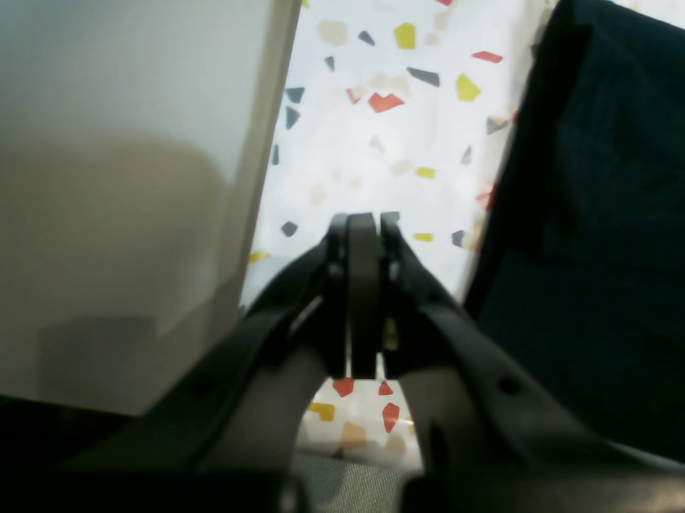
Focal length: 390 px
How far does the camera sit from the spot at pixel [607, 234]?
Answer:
Looks like 0.177 meters.
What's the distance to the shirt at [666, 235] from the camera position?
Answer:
0.177 meters or so.
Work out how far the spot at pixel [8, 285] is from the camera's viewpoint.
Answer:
Looks like 0.181 meters.
